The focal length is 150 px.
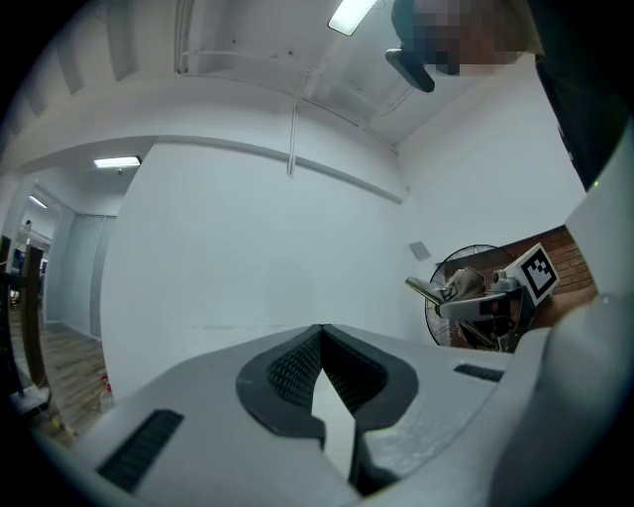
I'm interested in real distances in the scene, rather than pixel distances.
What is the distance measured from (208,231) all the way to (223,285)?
299mm

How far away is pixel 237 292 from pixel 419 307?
1.552 m

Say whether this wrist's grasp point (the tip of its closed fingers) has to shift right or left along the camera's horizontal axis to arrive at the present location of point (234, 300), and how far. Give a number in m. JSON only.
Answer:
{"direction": "left", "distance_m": 0.418}

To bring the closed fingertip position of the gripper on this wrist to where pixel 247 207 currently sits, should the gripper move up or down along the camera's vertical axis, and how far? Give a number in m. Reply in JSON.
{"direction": "up", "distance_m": 0.313}

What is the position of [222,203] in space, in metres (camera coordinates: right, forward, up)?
(-0.547, 0.748, 0.276)

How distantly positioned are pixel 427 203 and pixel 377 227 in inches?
29.48

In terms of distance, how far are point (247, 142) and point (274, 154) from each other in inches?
8.64

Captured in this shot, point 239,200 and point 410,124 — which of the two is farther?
point 410,124

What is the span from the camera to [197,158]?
2.386 ft

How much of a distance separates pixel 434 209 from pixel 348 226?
1.048 metres

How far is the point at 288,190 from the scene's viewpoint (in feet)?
3.155

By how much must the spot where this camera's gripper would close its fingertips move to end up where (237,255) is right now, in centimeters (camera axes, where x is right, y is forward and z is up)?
(-42.8, 61.1, 3.1)

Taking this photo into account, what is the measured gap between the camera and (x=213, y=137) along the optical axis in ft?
2.449

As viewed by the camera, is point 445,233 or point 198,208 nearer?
point 198,208

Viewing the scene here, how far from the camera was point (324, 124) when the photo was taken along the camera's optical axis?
4.197 ft

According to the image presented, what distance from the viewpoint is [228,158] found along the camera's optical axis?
0.823 metres

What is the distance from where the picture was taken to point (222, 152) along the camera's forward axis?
2.667ft

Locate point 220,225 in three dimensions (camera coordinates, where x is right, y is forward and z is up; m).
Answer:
(-0.527, 0.718, 0.143)

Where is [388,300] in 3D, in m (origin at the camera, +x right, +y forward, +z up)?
(0.561, 1.095, -0.389)

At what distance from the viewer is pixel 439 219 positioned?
1263mm

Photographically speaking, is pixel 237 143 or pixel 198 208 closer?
pixel 198 208

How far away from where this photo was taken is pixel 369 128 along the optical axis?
1.603 meters

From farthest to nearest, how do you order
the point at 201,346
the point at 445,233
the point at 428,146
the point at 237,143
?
the point at 428,146, the point at 445,233, the point at 237,143, the point at 201,346

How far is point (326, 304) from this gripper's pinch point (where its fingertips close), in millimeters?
798

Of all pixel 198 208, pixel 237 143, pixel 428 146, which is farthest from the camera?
pixel 428 146

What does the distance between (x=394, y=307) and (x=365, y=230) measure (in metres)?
0.681

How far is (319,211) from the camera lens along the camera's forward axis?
102.2cm
